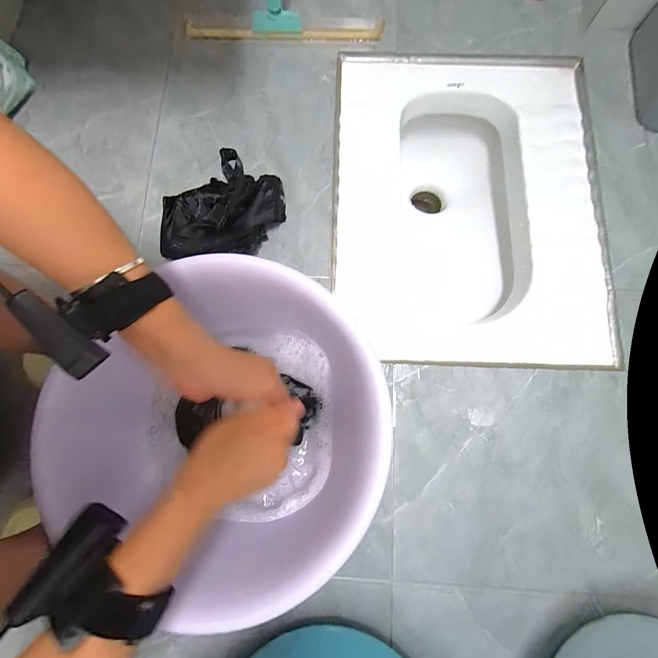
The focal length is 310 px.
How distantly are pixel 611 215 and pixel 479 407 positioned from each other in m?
0.376

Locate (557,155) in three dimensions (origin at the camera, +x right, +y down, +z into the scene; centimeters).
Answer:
(38.2, -29.0, 52.0)

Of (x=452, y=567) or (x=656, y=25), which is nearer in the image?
(x=452, y=567)

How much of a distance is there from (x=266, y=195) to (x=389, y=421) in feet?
1.164

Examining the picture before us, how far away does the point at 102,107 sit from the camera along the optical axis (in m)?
0.553

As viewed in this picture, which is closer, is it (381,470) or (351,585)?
(381,470)

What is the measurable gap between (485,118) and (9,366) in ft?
2.884

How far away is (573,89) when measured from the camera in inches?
21.28

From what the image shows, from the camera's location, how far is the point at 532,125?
53.5 centimetres

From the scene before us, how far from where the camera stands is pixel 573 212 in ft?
1.643

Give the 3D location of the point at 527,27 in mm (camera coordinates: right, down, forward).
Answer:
(351, -533, 550)

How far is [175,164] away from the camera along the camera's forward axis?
517 mm

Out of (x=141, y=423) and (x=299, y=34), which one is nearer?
(x=141, y=423)

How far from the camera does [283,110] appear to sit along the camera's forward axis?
521 millimetres

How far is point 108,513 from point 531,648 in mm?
508

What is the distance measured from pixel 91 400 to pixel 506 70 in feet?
2.731

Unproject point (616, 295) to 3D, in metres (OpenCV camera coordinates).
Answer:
(0.429, -0.050, 0.464)

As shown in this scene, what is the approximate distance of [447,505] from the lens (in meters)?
0.411

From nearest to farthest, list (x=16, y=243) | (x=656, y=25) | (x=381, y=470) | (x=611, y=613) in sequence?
(x=16, y=243)
(x=381, y=470)
(x=611, y=613)
(x=656, y=25)

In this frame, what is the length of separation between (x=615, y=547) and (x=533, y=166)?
22.39 inches

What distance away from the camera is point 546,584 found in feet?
1.293

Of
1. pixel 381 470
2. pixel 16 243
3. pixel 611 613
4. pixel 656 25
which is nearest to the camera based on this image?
pixel 16 243

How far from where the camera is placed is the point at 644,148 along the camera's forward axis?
0.507 m
